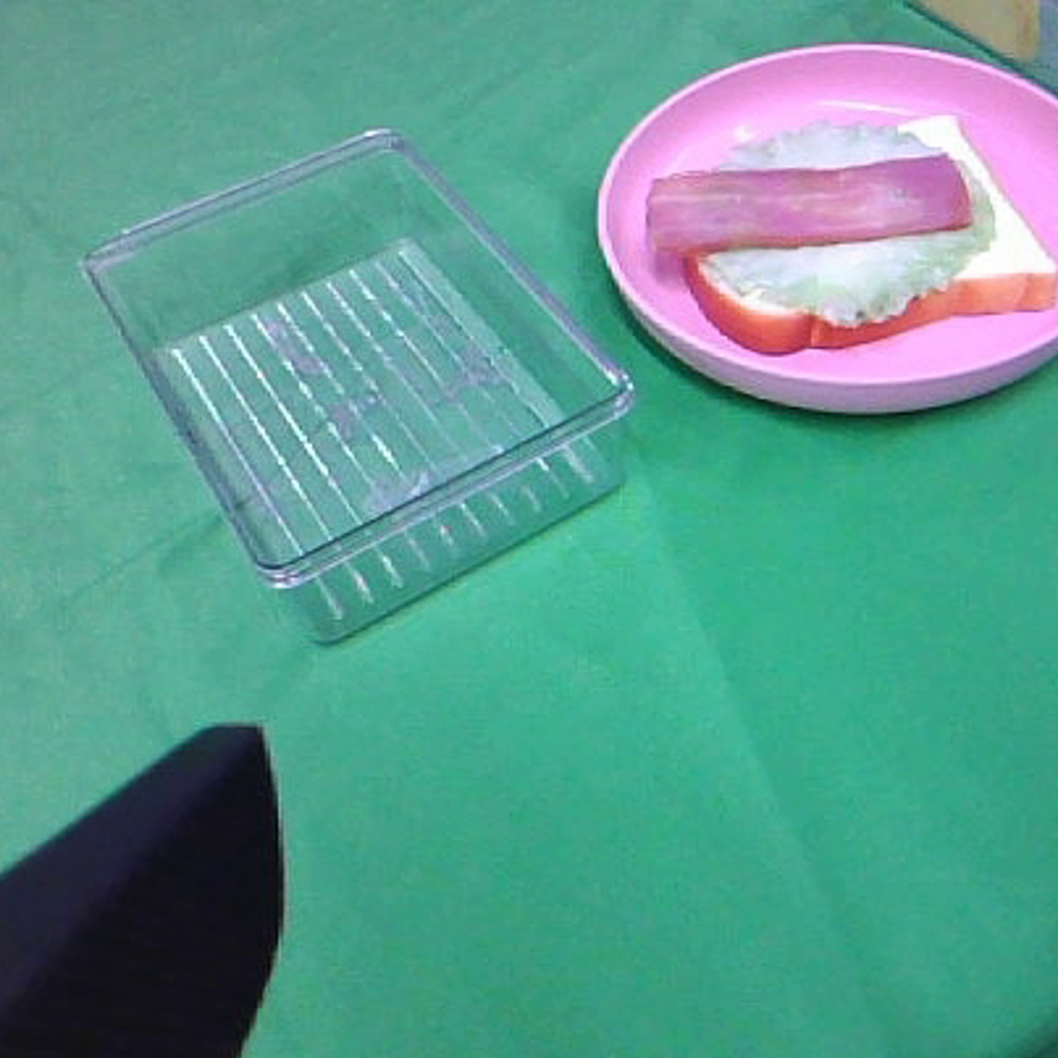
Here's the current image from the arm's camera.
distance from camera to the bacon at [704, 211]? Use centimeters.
50.6 cm
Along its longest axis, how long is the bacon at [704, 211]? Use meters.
0.126 m
